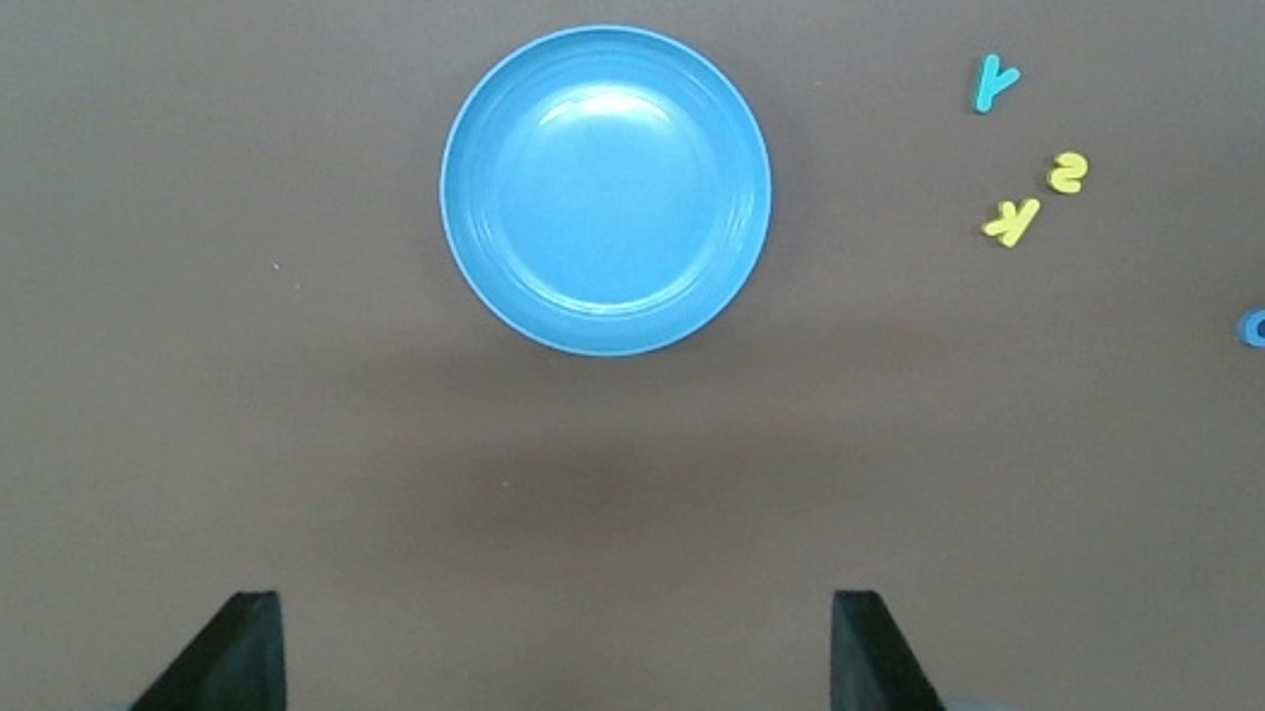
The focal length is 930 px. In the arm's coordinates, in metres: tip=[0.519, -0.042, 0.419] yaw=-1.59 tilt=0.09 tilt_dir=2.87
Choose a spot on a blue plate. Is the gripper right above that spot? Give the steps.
Blue plate: at (603, 164)
Going straight down, the gripper lands at: (618, 243)
Gap right in the picture ≈ -0.008 m
Gap up in the picture ≈ 0.048 m
Picture right, in the arm's axes = (cos(yaw), sin(yaw)) = (cos(-1.59), sin(-1.59)) = (-0.019, -1.000)
Picture up, in the arm's axes = (-sin(yaw), cos(yaw)) = (1.000, -0.019)
Move = gap right * picture right + gap up * picture up = -0.008 * (-0.019, -1.000) + 0.048 * (1.000, -0.019) = (0.048, 0.007) m
Goal = tip + move = (0.519, -0.042) + (0.048, 0.007) = (0.567, -0.035) m
Length of the move = sqrt(0.048^2 + 0.007^2) = 0.049 m
Lined up (within 0.02 m)? 0.049 >= 0.02, so no
